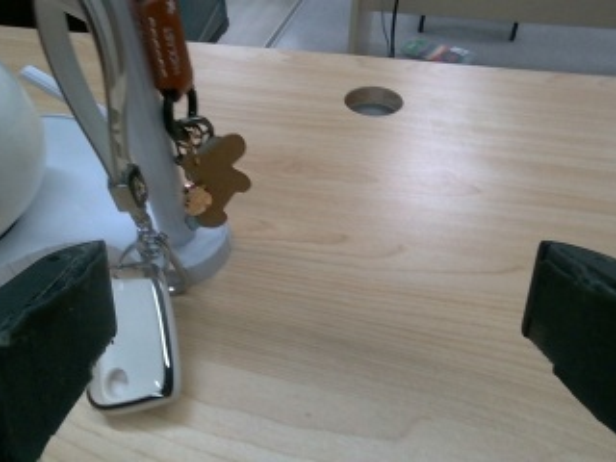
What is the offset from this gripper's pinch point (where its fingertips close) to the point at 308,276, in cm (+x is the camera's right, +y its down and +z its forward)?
(-0.2, 1.6, 11.8)

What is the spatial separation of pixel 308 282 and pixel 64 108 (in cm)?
28.2

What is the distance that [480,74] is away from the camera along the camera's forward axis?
390mm

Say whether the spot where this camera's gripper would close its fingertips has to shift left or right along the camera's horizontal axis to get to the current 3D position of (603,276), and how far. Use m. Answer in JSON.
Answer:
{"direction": "right", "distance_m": 0.048}

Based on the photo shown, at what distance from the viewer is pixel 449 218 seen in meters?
0.263

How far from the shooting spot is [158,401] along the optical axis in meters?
0.173

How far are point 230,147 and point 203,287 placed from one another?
78 millimetres

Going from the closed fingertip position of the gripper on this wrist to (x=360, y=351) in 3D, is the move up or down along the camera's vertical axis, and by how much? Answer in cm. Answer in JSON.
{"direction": "down", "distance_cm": 4.9}

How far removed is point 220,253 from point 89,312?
0.153m

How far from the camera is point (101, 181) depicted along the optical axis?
0.869 feet

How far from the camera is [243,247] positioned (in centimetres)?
24.5

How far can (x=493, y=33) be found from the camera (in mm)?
1940

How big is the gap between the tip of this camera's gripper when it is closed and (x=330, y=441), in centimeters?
10.0

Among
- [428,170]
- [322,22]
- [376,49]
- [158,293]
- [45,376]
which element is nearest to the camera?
[45,376]

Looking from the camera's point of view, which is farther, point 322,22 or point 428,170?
point 322,22

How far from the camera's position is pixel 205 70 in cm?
39.7

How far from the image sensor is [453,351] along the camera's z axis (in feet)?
0.663

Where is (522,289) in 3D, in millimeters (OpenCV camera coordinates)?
(113, 31, 227)

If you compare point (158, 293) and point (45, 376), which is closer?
point (45, 376)

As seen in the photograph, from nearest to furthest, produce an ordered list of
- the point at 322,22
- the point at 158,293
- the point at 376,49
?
the point at 158,293
the point at 376,49
the point at 322,22

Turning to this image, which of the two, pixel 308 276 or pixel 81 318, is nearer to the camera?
pixel 81 318

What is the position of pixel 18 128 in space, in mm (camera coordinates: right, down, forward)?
(-146, -52, 200)

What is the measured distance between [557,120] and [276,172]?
8.93 inches

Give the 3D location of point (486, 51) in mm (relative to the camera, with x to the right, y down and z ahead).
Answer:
(755, -767, 1820)

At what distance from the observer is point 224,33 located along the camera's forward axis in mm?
1952

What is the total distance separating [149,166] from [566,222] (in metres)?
0.243

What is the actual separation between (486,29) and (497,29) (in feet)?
0.170
